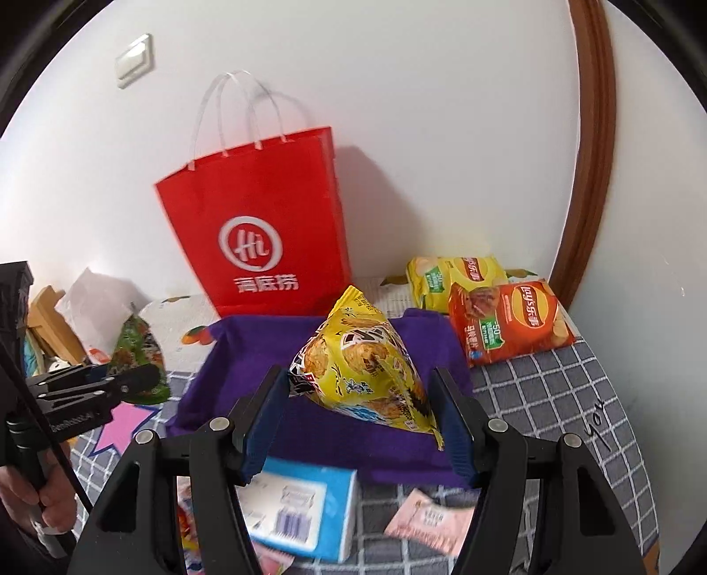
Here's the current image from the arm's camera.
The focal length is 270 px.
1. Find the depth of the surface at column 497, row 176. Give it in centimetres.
38.7 centimetres
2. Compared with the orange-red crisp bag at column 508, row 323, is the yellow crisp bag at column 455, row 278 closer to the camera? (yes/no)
no
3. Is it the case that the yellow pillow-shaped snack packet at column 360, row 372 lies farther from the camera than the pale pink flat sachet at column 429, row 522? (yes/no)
no
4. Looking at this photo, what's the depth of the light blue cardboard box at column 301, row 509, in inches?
6.9 inches
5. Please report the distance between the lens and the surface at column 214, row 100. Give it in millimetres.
286 millimetres
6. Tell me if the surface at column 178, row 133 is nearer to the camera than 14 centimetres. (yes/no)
no
